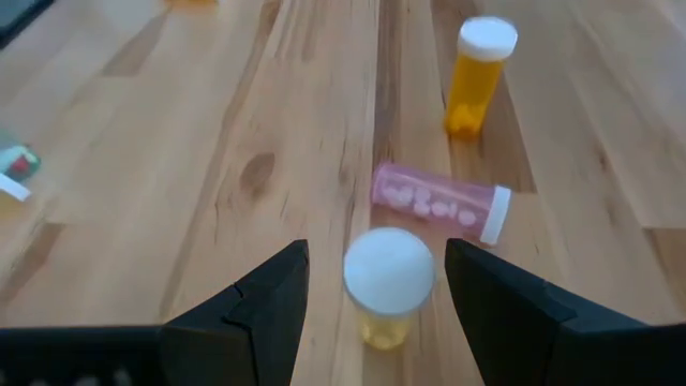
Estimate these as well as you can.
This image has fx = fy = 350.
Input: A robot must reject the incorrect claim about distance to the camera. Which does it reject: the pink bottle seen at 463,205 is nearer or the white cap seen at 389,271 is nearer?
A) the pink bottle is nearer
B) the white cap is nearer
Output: A)
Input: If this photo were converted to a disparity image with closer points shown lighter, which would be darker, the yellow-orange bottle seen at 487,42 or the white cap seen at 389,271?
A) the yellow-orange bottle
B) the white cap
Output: A)
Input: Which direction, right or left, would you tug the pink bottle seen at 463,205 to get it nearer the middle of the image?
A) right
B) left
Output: B)
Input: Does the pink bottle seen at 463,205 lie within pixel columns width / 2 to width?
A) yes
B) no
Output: A)
